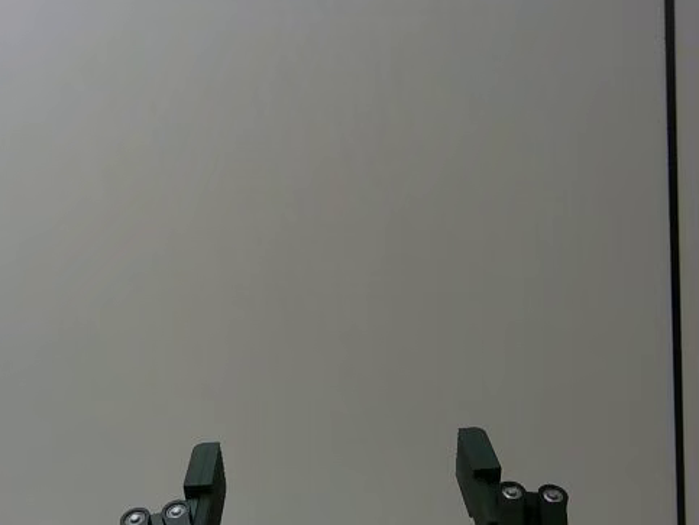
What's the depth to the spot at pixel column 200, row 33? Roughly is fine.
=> 314 millimeters
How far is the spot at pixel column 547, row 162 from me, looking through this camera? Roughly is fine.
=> 285 millimeters
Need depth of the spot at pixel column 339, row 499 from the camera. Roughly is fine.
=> 349 millimeters
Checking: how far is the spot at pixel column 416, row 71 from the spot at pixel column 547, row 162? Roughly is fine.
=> 80 millimeters
